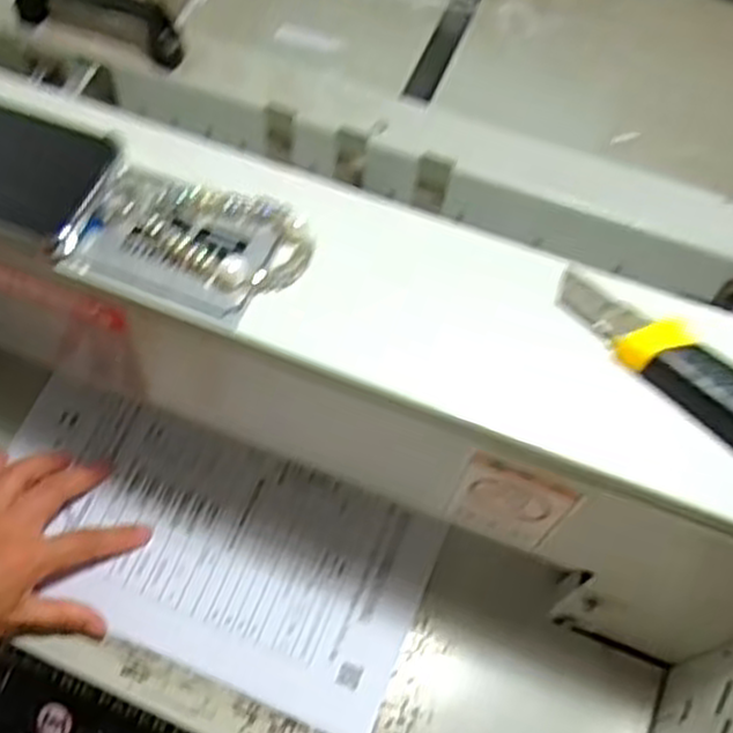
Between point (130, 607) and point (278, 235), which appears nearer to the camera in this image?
point (278, 235)

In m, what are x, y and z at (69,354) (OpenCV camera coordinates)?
(-0.217, -0.009, 0.609)

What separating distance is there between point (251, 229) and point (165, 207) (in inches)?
1.75

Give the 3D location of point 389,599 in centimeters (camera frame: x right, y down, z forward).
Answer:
(1.4, 14.9, 53.7)

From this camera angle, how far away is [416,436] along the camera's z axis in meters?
0.586

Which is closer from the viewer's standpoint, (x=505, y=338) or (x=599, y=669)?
(x=505, y=338)

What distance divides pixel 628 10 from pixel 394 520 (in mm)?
518

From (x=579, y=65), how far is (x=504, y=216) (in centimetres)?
19.8

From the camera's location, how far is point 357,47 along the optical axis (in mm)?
789

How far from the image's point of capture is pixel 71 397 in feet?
1.940

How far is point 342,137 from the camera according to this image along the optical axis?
0.655 meters

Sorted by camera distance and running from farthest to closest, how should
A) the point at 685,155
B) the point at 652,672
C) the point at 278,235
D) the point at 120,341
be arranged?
the point at 685,155 → the point at 120,341 → the point at 652,672 → the point at 278,235

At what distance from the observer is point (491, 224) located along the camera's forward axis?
2.219 ft

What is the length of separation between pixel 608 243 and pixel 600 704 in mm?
323

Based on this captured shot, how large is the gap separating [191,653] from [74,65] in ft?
1.533

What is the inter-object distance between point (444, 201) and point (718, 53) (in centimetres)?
28.6

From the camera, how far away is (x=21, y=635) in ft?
1.637

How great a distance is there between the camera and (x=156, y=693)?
0.496 meters

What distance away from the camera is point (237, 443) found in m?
0.583

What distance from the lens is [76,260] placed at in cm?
42.0

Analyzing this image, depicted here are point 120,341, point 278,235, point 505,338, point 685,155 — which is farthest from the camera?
point 685,155

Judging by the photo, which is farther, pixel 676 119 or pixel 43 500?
pixel 676 119

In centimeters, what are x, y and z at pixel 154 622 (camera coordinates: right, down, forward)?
(-13.4, 16.2, 51.4)
